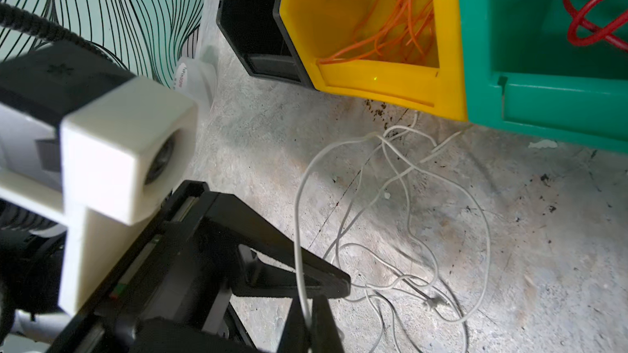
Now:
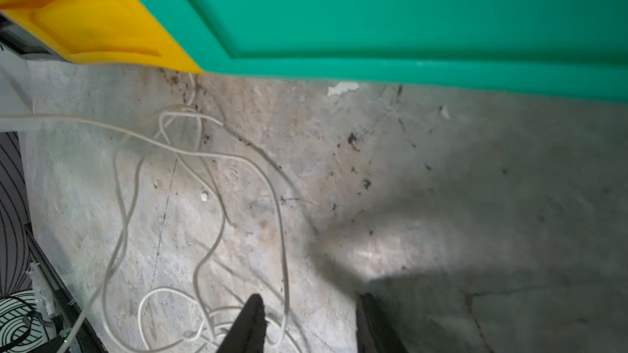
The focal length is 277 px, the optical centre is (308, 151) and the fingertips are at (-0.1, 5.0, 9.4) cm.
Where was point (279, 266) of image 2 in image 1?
[452, 255]
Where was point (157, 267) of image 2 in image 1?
[316, 240]
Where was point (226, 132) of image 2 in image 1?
[423, 155]
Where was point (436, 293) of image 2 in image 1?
[602, 289]
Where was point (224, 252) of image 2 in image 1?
[395, 238]
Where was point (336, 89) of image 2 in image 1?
[536, 144]
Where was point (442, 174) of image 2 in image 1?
[621, 211]
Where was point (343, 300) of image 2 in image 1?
[512, 286]
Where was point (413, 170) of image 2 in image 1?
[596, 206]
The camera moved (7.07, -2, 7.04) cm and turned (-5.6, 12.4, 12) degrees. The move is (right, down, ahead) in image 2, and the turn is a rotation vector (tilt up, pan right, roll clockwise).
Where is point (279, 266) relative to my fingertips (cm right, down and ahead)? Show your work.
Same point in image 1: (452, 255)
Lens distortion: small
Without the rotation = (452, 255) rotated by (5.6, -12.4, -12) degrees = (394, 195)
Shift in x = 394 - 279 = 115 px
Pixels from centre = 394 - 308 = 86 px
Depth = (focal length * move right - pixels from centre * move ahead) / shift = (277 * 7.07 - 86 * 7.04) / 115 = (1958.39 - 605.44) / 115 = 1352.95 / 115 = 11.8 cm
Right of the camera ≈ -1.3 cm
Down from the camera ≈ 4.6 cm
Offset = (right, down, depth) - fingertips = (-1.3, 4.6, 11.8) - (-0.1, 5.0, 9.4) = (-1.2, -0.4, 2.4) cm
Is that point where the fingertips would close? no
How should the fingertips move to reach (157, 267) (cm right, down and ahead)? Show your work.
Same point in image 1: (316, 240)
Lens distortion: small
Without the rotation = (316, 240) rotated by (5.6, -12.4, -12) degrees = (272, 214)
Shift in x = 272 - 157 = 115 px
Pixels from centre = 272 - 308 = -36 px
Depth = (focal length * move right - pixels from centre * move ahead) / shift = (277 * 7.07 - (-36) * 7.04) / 115 = (1958.39 - (-253.44)) / 115 = 2211.83 / 115 = 19.2 cm
Right of the camera ≈ -10.5 cm
Down from the camera ≈ 7.6 cm
Offset = (right, down, depth) - fingertips = (-10.5, 7.6, 19.2) - (-0.1, 5.0, 9.4) = (-10.4, 2.6, 9.8) cm
Is that point where the fingertips would close? no
